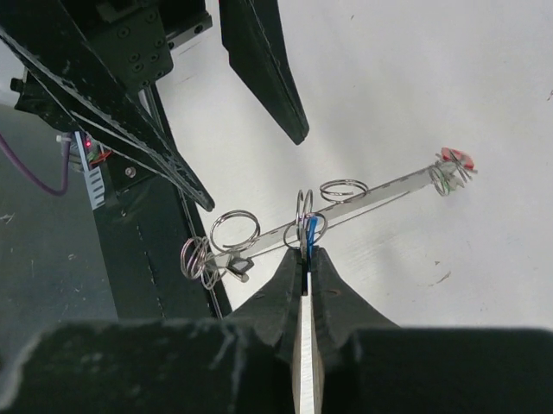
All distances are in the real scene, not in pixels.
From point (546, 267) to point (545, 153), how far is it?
0.114 m

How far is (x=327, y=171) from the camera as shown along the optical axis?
1.393 feet

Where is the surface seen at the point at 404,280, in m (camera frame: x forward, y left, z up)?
(0.377, -0.134, -0.077)

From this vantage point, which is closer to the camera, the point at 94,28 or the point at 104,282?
the point at 94,28

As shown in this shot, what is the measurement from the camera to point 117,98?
0.158 meters

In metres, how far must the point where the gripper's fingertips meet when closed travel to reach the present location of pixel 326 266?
0.032

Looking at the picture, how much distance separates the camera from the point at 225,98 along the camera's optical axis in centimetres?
48.8

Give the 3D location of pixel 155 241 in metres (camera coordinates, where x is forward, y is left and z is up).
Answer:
(0.492, 0.152, -0.045)

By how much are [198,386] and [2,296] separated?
2.221 ft

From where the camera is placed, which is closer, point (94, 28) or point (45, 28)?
point (45, 28)

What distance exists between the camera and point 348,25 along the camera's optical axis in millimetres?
443

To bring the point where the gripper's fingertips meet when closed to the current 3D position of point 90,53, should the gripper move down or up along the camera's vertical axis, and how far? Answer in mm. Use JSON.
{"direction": "up", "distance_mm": 77}

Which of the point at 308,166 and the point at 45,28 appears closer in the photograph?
the point at 45,28

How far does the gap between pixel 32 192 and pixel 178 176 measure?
51.1cm

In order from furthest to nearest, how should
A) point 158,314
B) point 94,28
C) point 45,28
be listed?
point 158,314 > point 94,28 > point 45,28

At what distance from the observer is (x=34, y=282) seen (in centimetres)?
55.5

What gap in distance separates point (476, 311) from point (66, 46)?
37.8 cm

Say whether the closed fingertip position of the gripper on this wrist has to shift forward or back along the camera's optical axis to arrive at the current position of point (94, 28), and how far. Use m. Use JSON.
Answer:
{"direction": "forward", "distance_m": 0.020}

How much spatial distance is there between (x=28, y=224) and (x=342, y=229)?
464mm

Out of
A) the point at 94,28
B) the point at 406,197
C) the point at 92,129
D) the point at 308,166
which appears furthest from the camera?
the point at 308,166

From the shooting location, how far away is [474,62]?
0.384 m

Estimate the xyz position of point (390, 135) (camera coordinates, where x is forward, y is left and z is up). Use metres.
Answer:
(0.404, -0.128, 0.079)

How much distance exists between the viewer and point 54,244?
0.552 m

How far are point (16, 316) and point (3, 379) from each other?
0.085 m

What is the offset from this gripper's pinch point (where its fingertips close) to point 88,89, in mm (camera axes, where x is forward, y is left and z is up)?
(2, 85, 65)

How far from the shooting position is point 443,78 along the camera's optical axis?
1.289 feet

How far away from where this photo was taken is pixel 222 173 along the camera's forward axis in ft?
1.550
